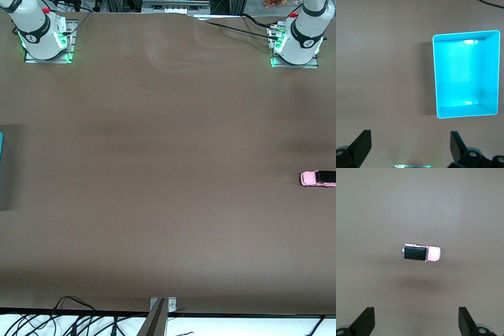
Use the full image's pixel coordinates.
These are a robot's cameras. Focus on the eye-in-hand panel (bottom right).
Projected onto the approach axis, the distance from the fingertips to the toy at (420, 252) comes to 12.5 in.
